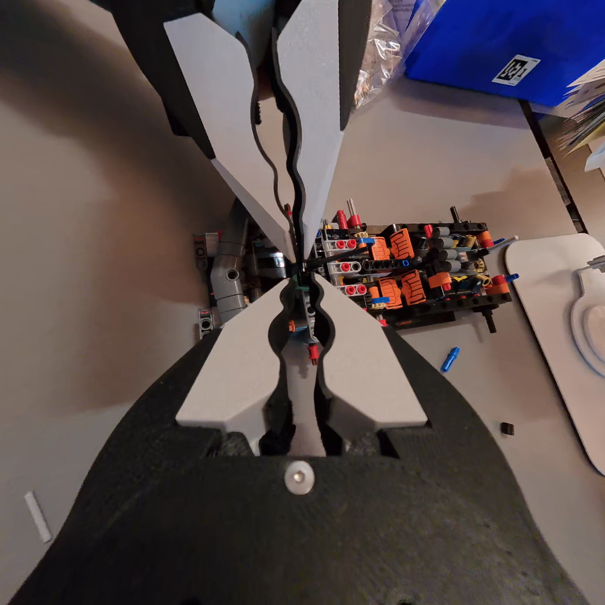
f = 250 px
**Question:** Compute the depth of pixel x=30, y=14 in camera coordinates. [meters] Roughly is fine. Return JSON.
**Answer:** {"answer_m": 0.19}

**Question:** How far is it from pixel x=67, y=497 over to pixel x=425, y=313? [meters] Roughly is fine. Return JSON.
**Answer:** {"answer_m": 0.23}

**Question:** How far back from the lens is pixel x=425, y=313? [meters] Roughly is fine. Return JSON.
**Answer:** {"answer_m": 0.18}

